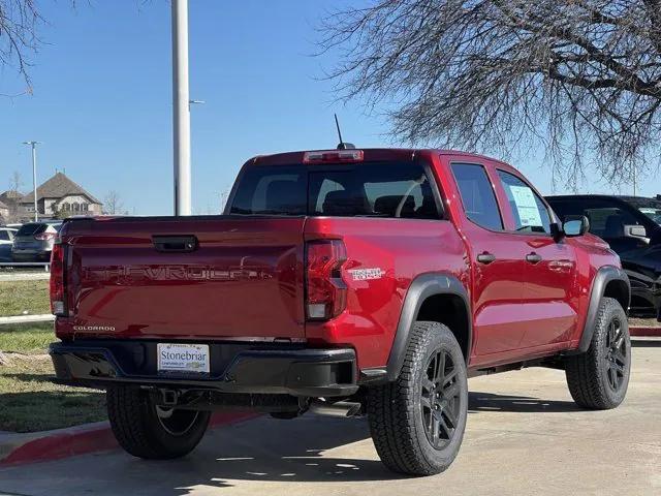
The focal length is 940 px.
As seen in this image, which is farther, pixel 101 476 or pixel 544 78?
pixel 544 78

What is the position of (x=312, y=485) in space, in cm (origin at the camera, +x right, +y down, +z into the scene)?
(-11, 143, 567)

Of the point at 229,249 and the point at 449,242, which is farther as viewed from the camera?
the point at 449,242

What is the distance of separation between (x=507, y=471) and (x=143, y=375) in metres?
2.35

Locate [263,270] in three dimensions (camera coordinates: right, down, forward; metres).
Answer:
(-0.35, 0.12, 4.92)

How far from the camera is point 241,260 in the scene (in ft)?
16.4

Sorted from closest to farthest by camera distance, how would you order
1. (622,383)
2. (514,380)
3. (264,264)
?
(264,264) < (622,383) < (514,380)

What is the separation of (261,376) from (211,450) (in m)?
2.18

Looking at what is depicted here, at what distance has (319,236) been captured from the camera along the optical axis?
4.83 metres

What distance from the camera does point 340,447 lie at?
6.71 meters

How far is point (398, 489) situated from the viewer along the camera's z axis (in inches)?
215

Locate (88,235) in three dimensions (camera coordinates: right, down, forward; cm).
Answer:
(-139, -7, 539)

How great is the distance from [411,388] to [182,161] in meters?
5.78

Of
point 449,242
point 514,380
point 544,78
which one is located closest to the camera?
point 449,242

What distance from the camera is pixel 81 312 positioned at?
213 inches

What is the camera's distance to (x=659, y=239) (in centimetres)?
1202

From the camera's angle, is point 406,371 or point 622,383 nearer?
point 406,371

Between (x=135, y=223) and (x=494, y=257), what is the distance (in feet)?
8.08

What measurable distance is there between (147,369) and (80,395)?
10.5ft

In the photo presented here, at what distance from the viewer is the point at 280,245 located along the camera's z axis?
489cm

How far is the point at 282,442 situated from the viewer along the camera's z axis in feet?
23.0

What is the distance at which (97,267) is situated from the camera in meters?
5.35

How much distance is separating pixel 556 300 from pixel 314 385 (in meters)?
2.99
